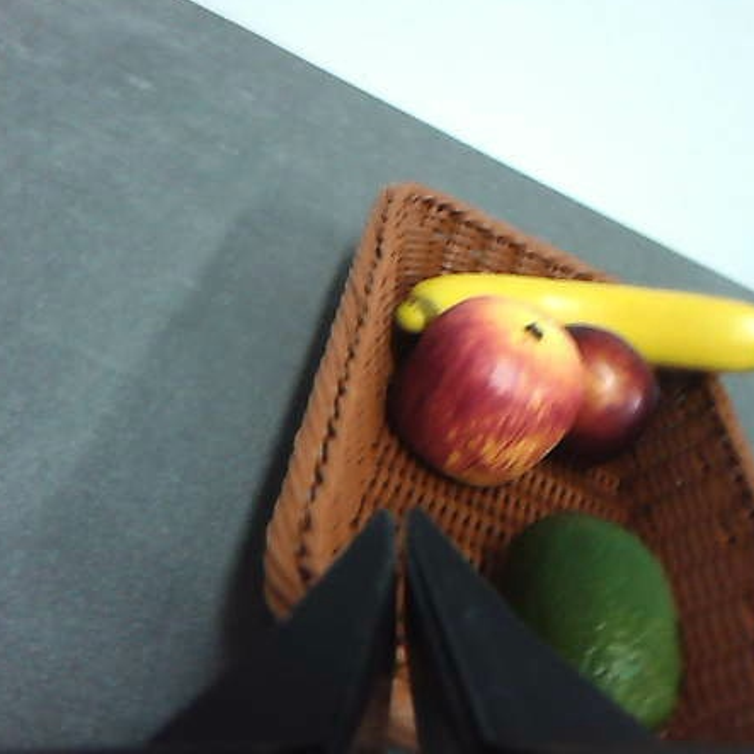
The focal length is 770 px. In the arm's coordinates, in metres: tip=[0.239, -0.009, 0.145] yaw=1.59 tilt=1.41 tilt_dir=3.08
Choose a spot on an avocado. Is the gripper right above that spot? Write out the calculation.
Avocado: at (601, 616)
Spot straight below the gripper: below the picture
Error right in the picture: about 0.096 m
Error up in the picture: about 0.065 m
Picture right, in the arm's axes = (cos(yaw), sin(yaw)) = (cos(1.59), sin(1.59)) = (-0.019, 1.000)
Picture up, in the arm's axes = (-sin(yaw), cos(yaw)) = (-1.000, -0.019)
Move = error right * picture right + error up * picture up = 0.096 * (-0.019, 1.000) + 0.065 * (-1.000, -0.019) = (-0.067, 0.095) m
Goal = tip + move = (0.239, -0.009) + (-0.067, 0.095) = (0.172, 0.086) m
Length of the move = sqrt((-0.067)^2 + 0.095^2) = 0.116 m
Lined up (within 0.02 m)? 0.116 >= 0.02, so no
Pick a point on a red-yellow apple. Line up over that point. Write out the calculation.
Red-yellow apple: at (489, 387)
Spot straight below the gripper: below the picture
Error right in the picture: about 0.059 m
Error up in the picture: about 0.143 m
Picture right, in the arm's axes = (cos(yaw), sin(yaw)) = (cos(1.59), sin(1.59)) = (-0.019, 1.000)
Picture up, in the arm's axes = (-sin(yaw), cos(yaw)) = (-1.000, -0.019)
Move = error right * picture right + error up * picture up = 0.059 * (-0.019, 1.000) + 0.143 * (-1.000, -0.019) = (-0.144, 0.056) m
Goal = tip + move = (0.239, -0.009) + (-0.144, 0.056) = (0.095, 0.047) m
Length of the move = sqrt((-0.144)^2 + 0.056^2) = 0.155 m
Already lined up (within 0.02 m)? 0.155 >= 0.02, so no
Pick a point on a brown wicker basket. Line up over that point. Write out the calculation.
Brown wicker basket: at (329, 422)
Spot straight below the gripper: below the picture
Error right in the picture: about 0.002 m
Error up in the picture: about 0.095 m
Picture right, in the arm's axes = (cos(yaw), sin(yaw)) = (cos(1.59), sin(1.59)) = (-0.019, 1.000)
Picture up, in the arm's axes = (-sin(yaw), cos(yaw)) = (-1.000, -0.019)
Move = error right * picture right + error up * picture up = 0.002 * (-0.019, 1.000) + 0.095 * (-1.000, -0.019) = (-0.095, 0.000) m
Goal = tip + move = (0.239, -0.009) + (-0.095, 0.000) = (0.144, -0.009) m
Length of the move = sqrt((-0.095)^2 + 0.000^2) = 0.095 m
Already lined up (within 0.02 m)? 0.095 >= 0.02, so no
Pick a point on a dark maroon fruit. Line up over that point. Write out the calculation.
Dark maroon fruit: at (618, 387)
Spot straight below the gripper: below the picture
Error right in the picture: about 0.127 m
Error up in the picture: about 0.186 m
Picture right, in the arm's axes = (cos(yaw), sin(yaw)) = (cos(1.59), sin(1.59)) = (-0.019, 1.000)
Picture up, in the arm's axes = (-sin(yaw), cos(yaw)) = (-1.000, -0.019)
Move = error right * picture right + error up * picture up = 0.127 * (-0.019, 1.000) + 0.186 * (-1.000, -0.019) = (-0.188, 0.123) m
Goal = tip + move = (0.239, -0.009) + (-0.188, 0.123) = (0.051, 0.114) m
Length of the move = sqrt((-0.188)^2 + 0.123^2) = 0.225 m
Already lined up (within 0.02 m)? 0.225 >= 0.02, so no
